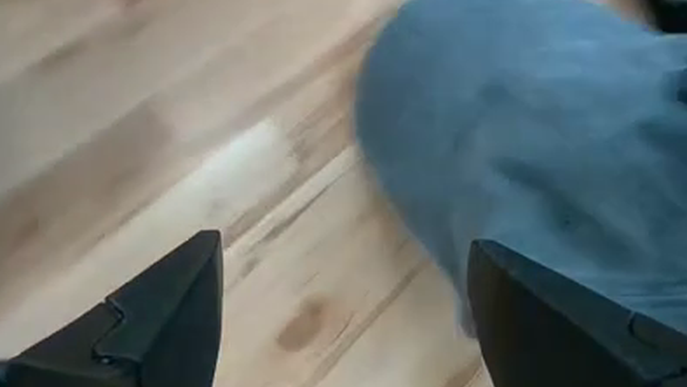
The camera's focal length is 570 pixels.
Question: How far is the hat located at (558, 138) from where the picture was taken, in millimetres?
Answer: Roughly 246 millimetres

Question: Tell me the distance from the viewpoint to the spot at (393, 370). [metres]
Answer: Roughly 0.357 metres

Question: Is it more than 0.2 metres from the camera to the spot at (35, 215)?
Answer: Yes

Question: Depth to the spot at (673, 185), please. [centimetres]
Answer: Roughly 22.7 centimetres

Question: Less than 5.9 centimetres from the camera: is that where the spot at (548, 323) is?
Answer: No

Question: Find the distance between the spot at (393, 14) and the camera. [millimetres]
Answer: Roughly 360 millimetres

